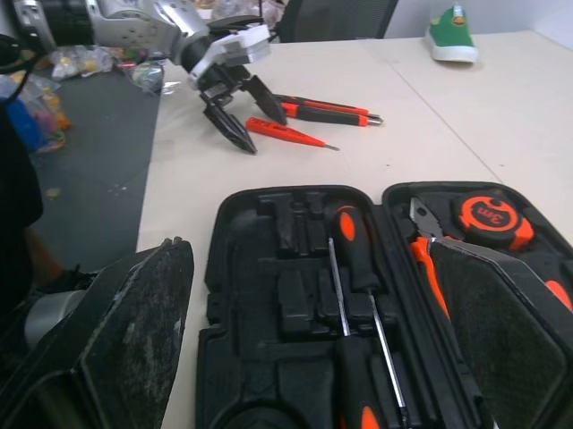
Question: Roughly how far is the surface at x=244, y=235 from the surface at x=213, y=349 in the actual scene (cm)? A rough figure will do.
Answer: 11 cm

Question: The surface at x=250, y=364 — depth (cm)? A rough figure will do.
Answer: 23 cm

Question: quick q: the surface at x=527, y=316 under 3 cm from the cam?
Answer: no

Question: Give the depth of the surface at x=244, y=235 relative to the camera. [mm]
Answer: 312 mm

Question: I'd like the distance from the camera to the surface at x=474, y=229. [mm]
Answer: 300 mm

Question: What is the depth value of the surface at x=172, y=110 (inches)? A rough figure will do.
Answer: 19 in

